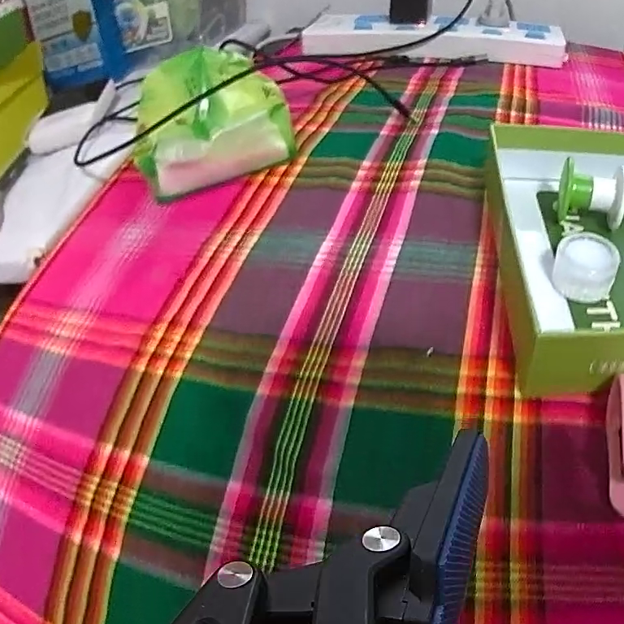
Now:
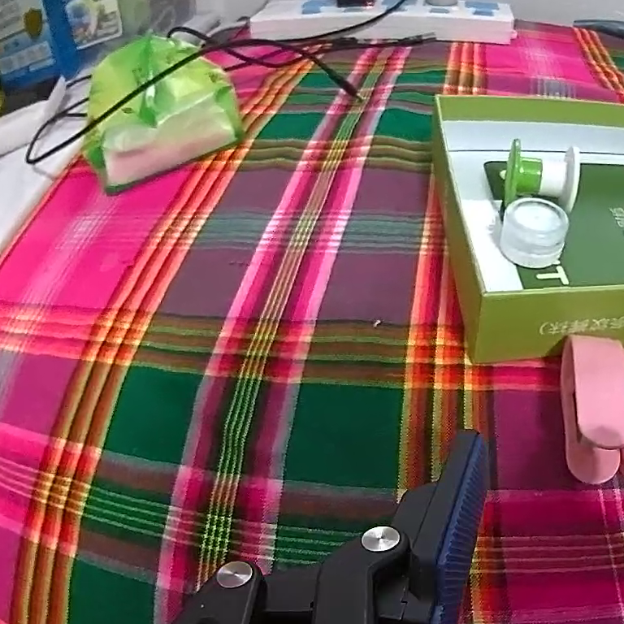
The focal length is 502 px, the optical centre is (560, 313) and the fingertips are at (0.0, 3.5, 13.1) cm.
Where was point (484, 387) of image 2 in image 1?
[532, 420]
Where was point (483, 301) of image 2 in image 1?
[536, 339]
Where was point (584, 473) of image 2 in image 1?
out of view
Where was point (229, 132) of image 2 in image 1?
[283, 149]
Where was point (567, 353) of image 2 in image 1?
[615, 391]
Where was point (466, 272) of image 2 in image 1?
[520, 307]
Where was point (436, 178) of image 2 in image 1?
[490, 205]
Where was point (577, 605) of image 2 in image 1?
out of view
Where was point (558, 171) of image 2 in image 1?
[607, 194]
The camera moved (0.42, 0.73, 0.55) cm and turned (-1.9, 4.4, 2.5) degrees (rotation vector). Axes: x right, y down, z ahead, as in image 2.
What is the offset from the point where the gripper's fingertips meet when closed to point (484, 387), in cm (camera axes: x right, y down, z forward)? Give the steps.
Same point in image 1: (532, 420)
Lens distortion: small
Corrected for the turn = (532, 420) rotated by (1.9, -4.4, -2.5) degrees = (498, 405)
Shift in y = 405 − 387 = 18 px
Pixels from centre = 405 − 313 = 92 px
Depth = (focal length × move down − pixels from centre × move ahead) ÷ shift = (502 × 0.73 − 92 × 0.55) ÷ 18 = (366.46 − 50.6) ÷ 18 = 315.86 ÷ 18 = 17.5 cm
Right of the camera = (x − centre x) × depth ÷ focal length = (484 − 560) × 17.5 ÷ 502 = -2.6 cm
Down from the camera = (y − centre y) × depth ÷ focal length = (387 − 313) × 17.5 ÷ 502 = 2.6 cm
Offset = (right, down, depth) − fingertips = (-2.6, 2.6, 17.5) − (0.0, 3.5, 13.1) = (-2.6, -0.9, 4.4) cm
Between the fingers? no
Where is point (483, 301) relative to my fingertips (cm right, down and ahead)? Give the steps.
Same point in image 1: (536, 339)
Lens distortion: small
Corrected for the turn = (536, 339) rotated by (1.9, -4.4, -2.5) degrees = (498, 324)
Shift in y = 324 − 301 = 23 px
Pixels from centre = 324 − 313 = 11 px
Depth = (focal length × move down − pixels from centre × move ahead) ÷ shift = (502 × 0.73 − 11 × 0.55) ÷ 23 = (366.46 − 6.05) ÷ 23 = 360.41 ÷ 23 = 15.7 cm
Right of the camera = (x − centre x) × depth ÷ focal length = (483 − 560) × 15.7 ÷ 502 = -2.4 cm
Down from the camera = (y − centre y) × depth ÷ focal length = (301 − 313) × 15.7 ÷ 502 = -0.4 cm
Offset = (right, down, depth) − fingertips = (-2.4, -0.4, 15.7) − (0.0, 3.5, 13.1) = (-2.4, -3.9, 2.6) cm
Between the fingers? no
